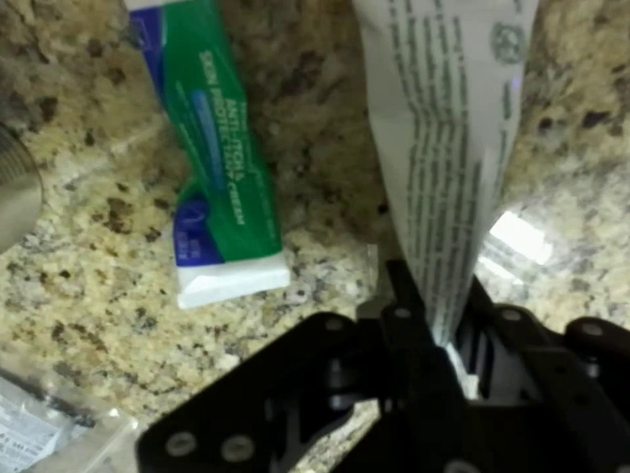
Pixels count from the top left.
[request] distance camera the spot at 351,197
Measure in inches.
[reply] Its depth is about 6.4 inches.
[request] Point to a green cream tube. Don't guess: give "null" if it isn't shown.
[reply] 222,144
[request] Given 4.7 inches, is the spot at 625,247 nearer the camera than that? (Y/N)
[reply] N
